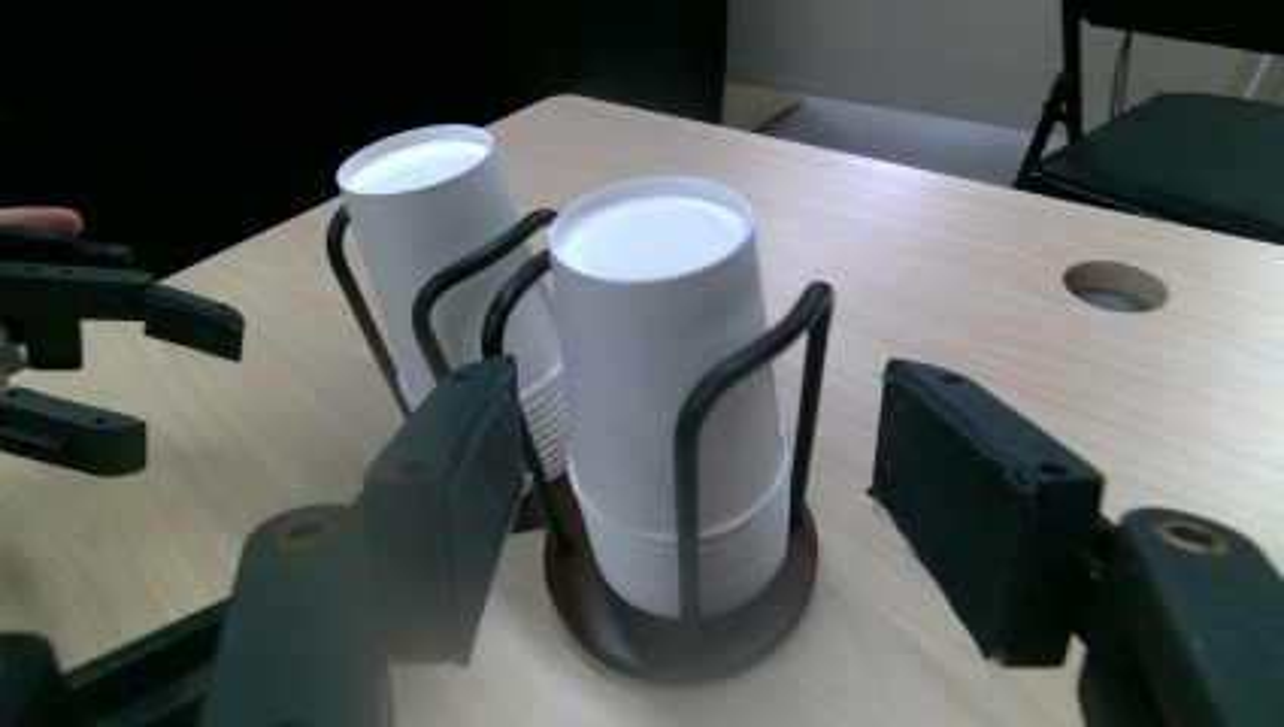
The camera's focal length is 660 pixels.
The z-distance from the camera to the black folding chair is 0.902 m.
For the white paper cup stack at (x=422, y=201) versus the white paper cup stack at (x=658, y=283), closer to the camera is the white paper cup stack at (x=658, y=283).
